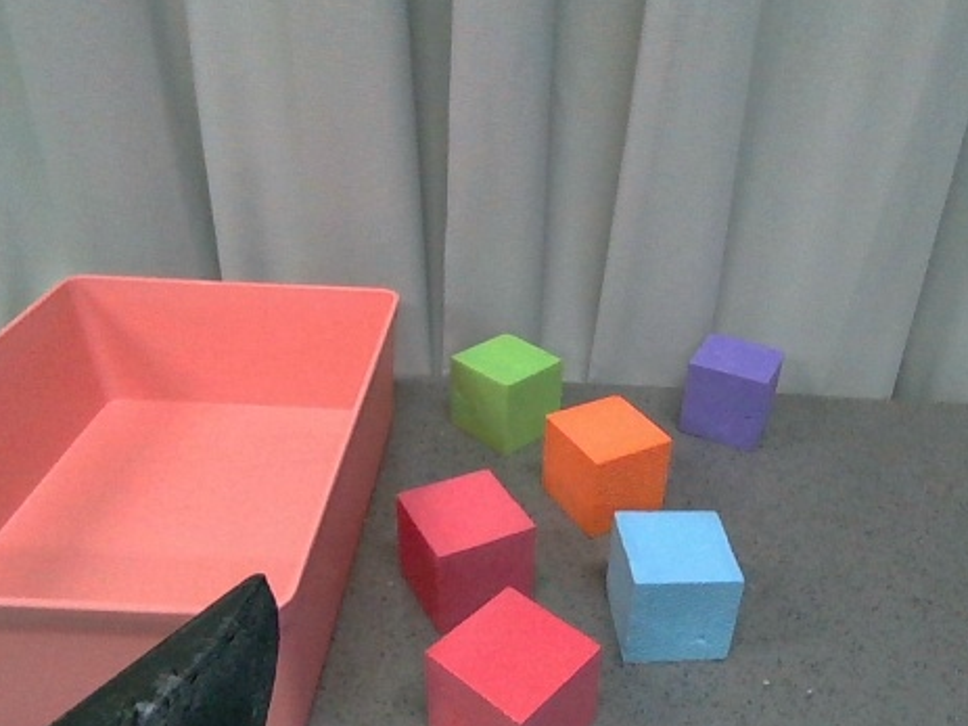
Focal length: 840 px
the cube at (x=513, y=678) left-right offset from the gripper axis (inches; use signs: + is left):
0.9
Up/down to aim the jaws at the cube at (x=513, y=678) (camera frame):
down
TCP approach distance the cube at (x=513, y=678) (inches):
7.7
